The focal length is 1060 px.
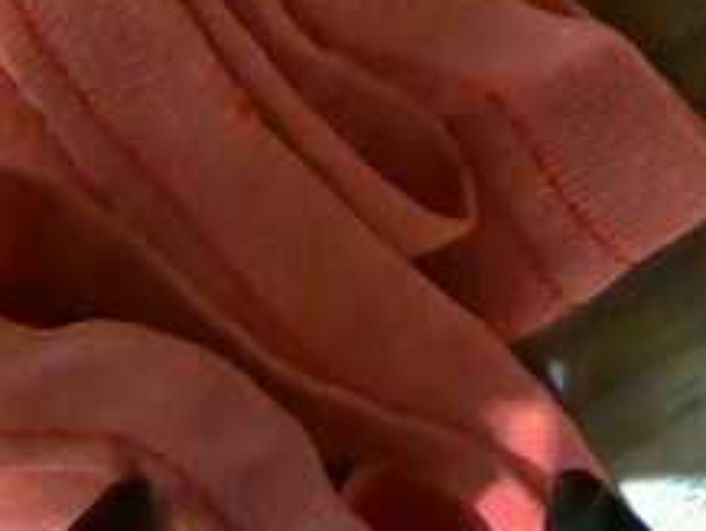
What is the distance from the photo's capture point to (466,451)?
0.305 ft

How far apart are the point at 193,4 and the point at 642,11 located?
37mm

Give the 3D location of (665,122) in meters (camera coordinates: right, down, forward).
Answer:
(0.023, -0.011, 0.079)

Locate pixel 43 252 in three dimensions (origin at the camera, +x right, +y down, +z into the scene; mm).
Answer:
(-26, -1, 91)

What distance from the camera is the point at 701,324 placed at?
0.095 metres

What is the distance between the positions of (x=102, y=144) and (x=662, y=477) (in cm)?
6.1

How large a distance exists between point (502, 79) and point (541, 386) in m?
0.028

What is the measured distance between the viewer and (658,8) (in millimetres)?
85

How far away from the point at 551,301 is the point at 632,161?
0.048ft

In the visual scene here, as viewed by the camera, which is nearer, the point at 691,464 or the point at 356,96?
the point at 356,96

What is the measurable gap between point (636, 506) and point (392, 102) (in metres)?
0.050

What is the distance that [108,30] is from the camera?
7.6 centimetres

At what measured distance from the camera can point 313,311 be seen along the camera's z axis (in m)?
0.085

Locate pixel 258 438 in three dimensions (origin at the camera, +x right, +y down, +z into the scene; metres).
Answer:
(-0.008, 0.014, 0.088)

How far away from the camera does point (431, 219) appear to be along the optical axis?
8.3 cm

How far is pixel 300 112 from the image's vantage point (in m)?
0.077

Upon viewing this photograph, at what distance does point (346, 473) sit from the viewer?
3.69 inches

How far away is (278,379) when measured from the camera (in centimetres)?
8.9

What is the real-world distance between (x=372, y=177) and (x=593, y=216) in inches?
0.74
